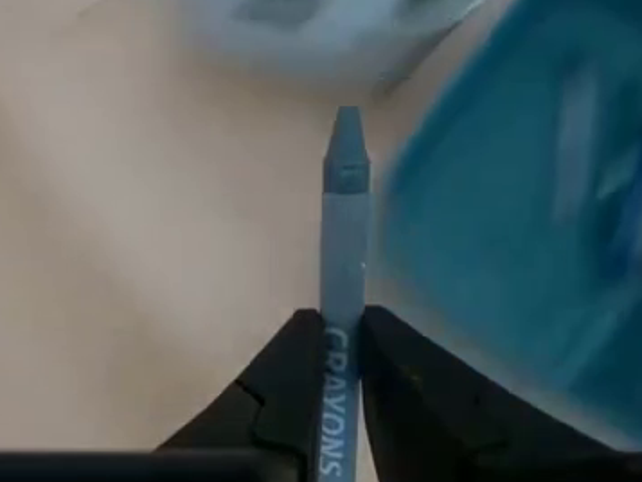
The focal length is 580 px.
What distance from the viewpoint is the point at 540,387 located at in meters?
0.272

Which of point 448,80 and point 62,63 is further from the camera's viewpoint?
point 448,80

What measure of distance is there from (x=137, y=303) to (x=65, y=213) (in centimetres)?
5.3

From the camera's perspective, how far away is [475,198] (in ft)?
0.919

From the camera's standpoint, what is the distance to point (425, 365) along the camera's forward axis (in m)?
0.081

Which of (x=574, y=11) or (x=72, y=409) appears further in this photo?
(x=574, y=11)

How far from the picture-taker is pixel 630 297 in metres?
0.280

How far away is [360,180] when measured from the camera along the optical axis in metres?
0.094

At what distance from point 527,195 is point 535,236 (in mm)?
20

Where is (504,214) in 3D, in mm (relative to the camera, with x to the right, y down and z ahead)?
(86, -12, 281)

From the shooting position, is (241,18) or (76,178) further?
(241,18)

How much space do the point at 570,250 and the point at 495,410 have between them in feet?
0.776

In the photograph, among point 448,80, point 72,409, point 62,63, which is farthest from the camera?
point 448,80

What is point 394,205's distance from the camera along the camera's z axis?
0.273 metres

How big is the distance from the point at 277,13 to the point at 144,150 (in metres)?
0.094

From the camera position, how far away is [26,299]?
0.249m

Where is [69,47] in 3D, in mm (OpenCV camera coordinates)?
(-121, -93, 269)

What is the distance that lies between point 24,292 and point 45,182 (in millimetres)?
51

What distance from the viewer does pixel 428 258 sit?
27.3 centimetres

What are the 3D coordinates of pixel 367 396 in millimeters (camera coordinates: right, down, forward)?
(7, 26, 97)

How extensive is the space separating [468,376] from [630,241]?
24.5 cm

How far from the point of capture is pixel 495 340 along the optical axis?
273 millimetres

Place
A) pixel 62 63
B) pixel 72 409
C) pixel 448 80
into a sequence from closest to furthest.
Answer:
pixel 72 409 → pixel 62 63 → pixel 448 80
